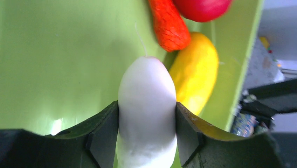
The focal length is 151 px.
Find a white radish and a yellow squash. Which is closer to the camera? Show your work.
White radish: at (147, 80), depth ≈ 11.8 cm
Yellow squash: at (194, 77), depth ≈ 18.6 cm
Compare the depths: 11.8 < 18.6
Closer to the camera: white radish
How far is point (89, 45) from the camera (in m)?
0.154
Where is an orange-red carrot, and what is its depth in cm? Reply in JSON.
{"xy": [168, 24], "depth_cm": 17.1}
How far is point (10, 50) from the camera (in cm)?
12.0
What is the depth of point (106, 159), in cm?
9.6
